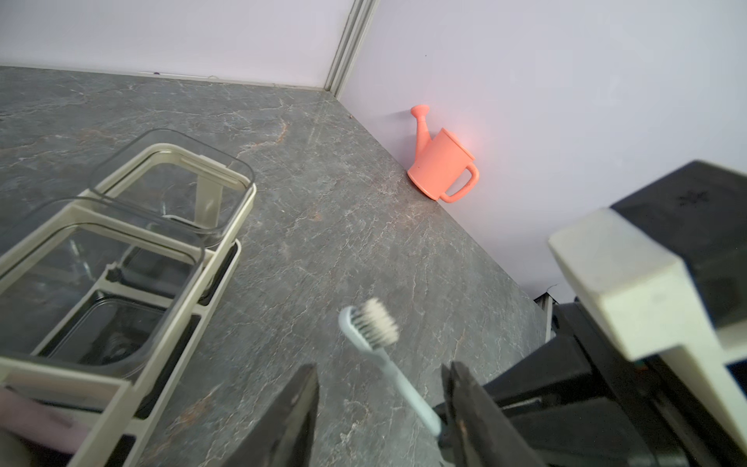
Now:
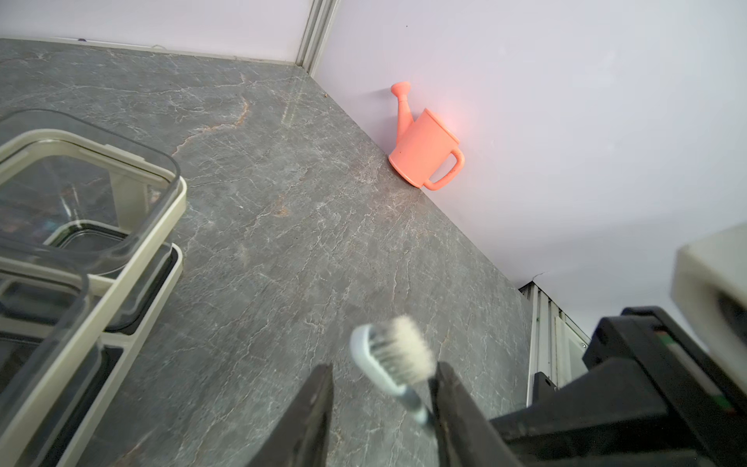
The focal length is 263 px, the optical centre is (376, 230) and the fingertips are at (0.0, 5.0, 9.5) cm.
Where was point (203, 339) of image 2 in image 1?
[256, 317]
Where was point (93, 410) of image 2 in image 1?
[181, 362]
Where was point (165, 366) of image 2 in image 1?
[228, 335]
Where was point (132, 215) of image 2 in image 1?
[205, 212]
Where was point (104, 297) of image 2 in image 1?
[209, 263]
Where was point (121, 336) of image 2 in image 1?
[199, 306]
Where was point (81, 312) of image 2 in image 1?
[194, 275]
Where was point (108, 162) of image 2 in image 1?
[200, 168]
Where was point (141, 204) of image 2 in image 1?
[215, 203]
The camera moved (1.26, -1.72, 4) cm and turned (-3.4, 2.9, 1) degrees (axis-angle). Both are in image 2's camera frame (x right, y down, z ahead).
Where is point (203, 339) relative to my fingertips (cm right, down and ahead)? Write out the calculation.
In image 1: (256, 317)
Lens distortion: small
Without the rotation = (256, 317) rotated by (3.4, -2.9, -1) degrees = (243, 304)
Disparity in x = 243 - 203 = 40 px
Pixels from centre = 243 - 376 = -133 px
Depth = (focal length * move right - pixels from centre * move ahead) / disparity = (263 * 1.26 - (-133) * 4) / 40 = (331.38 - (-532)) / 40 = 863.38 / 40 = 21.6 cm
Right of the camera: about -14.3 cm
Down from the camera: about 8.5 cm
From the fingertips = (right, down, depth) - fingertips = (-14.3, 8.5, 21.6) - (0.0, 5.0, 9.5) = (-14.3, 3.5, 12.1) cm
Between the fingers? no
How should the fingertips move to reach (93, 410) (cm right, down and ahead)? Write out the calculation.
In image 1: (181, 362)
Lens distortion: small
Without the rotation = (181, 362) rotated by (3.4, -2.9, -1) degrees = (168, 351)
Disparity in x = 168 - 93 = 75 px
Pixels from centre = 168 - 376 = -208 px
Depth = (focal length * move right - pixels from centre * move ahead) / disparity = (263 * 1.26 - (-208) * 4) / 75 = (331.38 - (-832)) / 75 = 1163.38 / 75 = 15.5 cm
Right of the camera: about -16.8 cm
Down from the camera: about 10.0 cm
From the fingertips = (right, down, depth) - fingertips = (-16.8, 10.0, 15.5) - (0.0, 5.0, 9.5) = (-16.8, 5.0, 6.0) cm
Between the fingers? no
